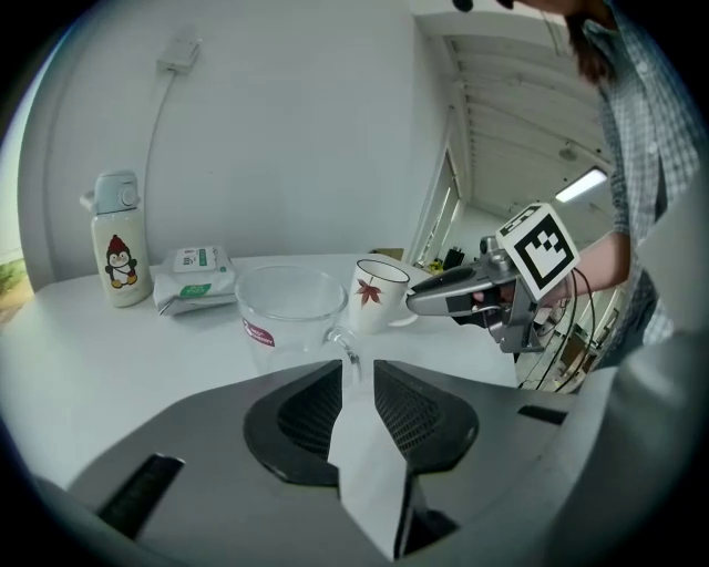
the spot at pixel [459, 254] depth from viewpoint: 4165 mm
the spot at pixel [271, 205] observed depth: 474 mm
depth reading for the spot at pixel [302, 193]: 538 mm
the spot at pixel [324, 143] range from camera: 495 mm
spatial distance the spot at pixel [302, 193] to the spot at pixel [370, 198]: 425 mm
farther target (the spot at pixel [370, 198], the spot at pixel [366, 347]): the spot at pixel [370, 198]
depth at the spot at pixel [252, 233]: 463 mm
